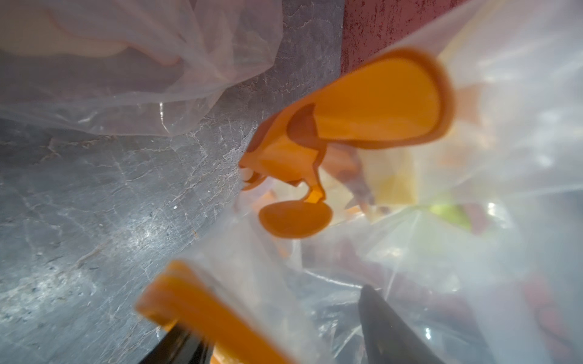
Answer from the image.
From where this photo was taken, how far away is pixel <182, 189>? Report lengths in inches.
approx. 7.6 inches

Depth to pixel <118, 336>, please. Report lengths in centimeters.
approx. 16.3 centimeters

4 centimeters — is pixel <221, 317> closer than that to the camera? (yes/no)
no

